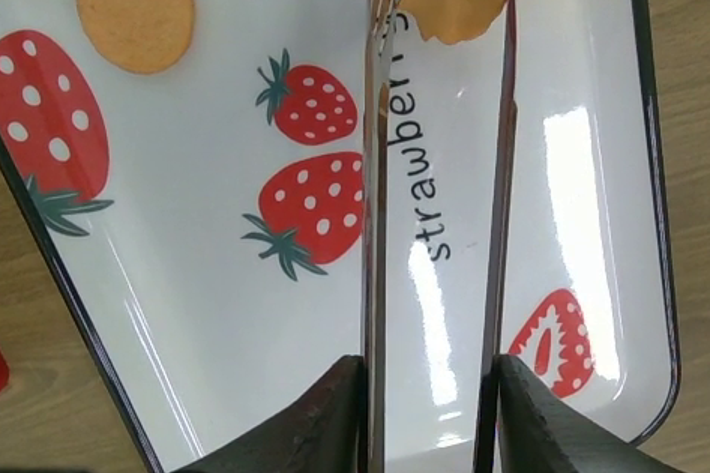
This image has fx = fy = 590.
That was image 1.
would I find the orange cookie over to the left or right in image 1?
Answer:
left
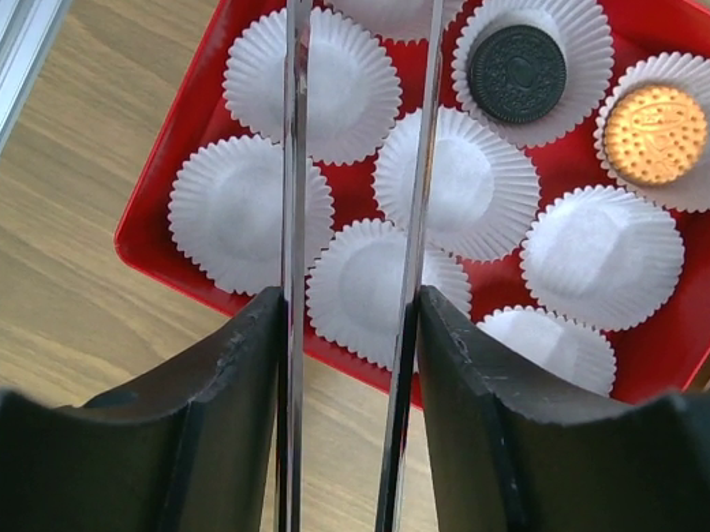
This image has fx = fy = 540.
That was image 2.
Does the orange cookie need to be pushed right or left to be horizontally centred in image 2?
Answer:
left
